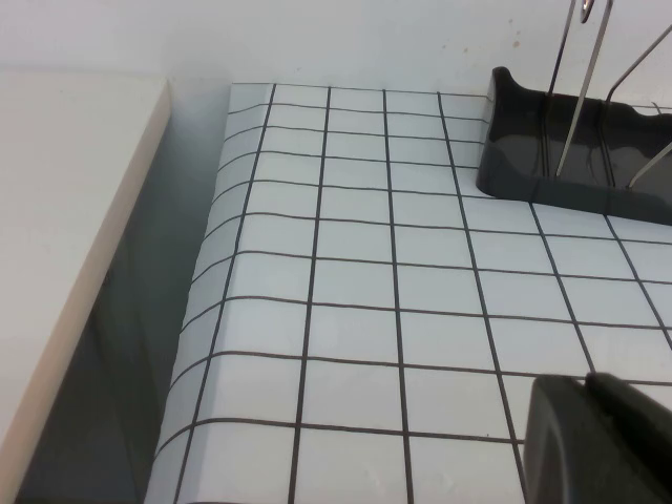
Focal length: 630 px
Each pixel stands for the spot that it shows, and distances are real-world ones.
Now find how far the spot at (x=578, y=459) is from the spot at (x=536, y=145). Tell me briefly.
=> Looks like 46.5 cm.
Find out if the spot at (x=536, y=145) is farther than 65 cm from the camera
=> no
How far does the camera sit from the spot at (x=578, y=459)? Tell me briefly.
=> It's 8.1 cm away.
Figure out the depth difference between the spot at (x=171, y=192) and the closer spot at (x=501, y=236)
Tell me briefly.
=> That's about 22.1 cm.
